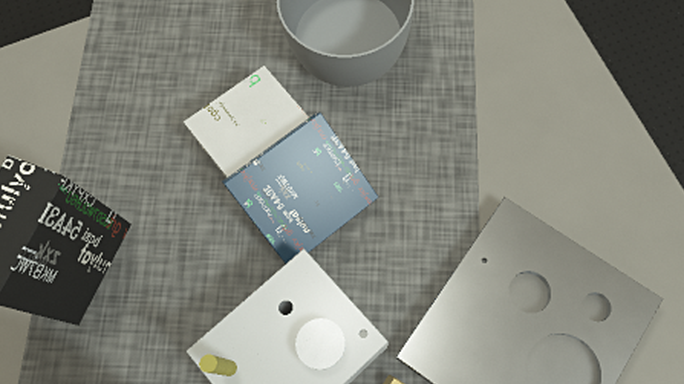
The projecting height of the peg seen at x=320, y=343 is 0.3 in.
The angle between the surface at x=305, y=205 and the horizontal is 31 degrees.
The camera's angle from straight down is 19 degrees.
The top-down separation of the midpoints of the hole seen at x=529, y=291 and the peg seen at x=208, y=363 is 8.0 in.
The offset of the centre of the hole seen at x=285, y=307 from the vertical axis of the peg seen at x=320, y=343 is 1.3 in.
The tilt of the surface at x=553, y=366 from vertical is 90 degrees.
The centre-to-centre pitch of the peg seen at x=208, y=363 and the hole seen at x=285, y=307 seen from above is 2.0 in.
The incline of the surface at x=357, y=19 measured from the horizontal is 0 degrees.
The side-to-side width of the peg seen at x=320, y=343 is 1.2 in.
